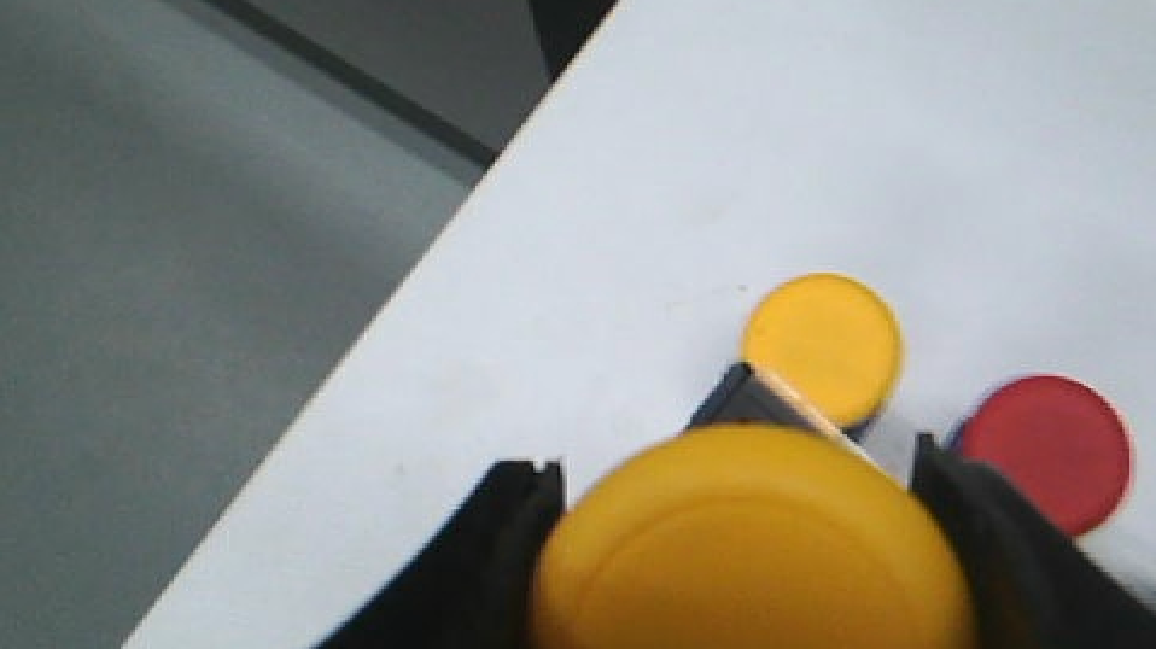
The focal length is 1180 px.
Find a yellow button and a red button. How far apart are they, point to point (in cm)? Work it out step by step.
Yellow button: pixel (824, 334), depth ≈ 27.4 cm
Red button: pixel (1046, 430), depth ≈ 26.7 cm
Offset across the image ≈ 5.4 cm
Depth offset = 27.4 - 26.7 = 0.7 cm
Distance = √(offset across the image² + depth offset²) = √(5.4² + 0.7²) = 5.4 cm
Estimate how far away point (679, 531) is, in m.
0.101
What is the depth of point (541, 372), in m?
0.349
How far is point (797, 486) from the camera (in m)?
0.103
